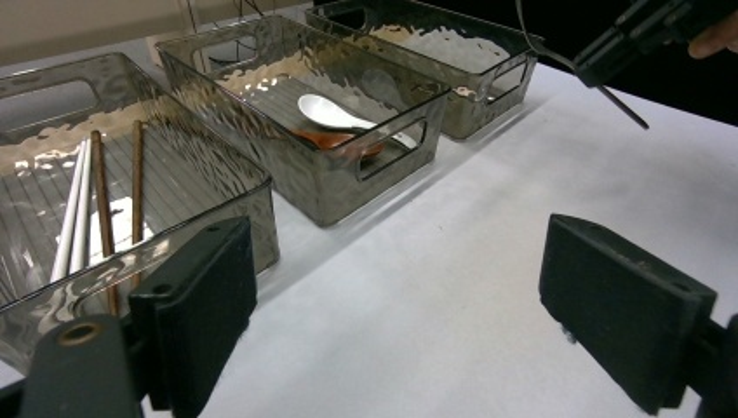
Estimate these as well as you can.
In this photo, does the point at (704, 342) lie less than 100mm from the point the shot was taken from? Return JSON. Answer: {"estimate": true}
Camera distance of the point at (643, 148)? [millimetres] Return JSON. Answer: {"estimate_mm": 418}
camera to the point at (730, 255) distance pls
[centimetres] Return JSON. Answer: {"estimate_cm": 30.8}
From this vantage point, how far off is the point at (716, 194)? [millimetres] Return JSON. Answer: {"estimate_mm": 364}
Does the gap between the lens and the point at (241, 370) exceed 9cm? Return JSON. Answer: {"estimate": true}
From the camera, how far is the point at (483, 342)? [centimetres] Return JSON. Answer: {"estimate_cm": 24.2}
